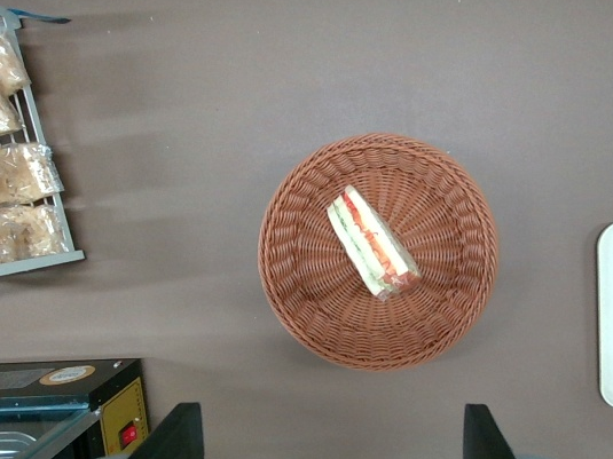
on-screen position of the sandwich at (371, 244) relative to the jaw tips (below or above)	above
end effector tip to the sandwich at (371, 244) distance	13.4 in
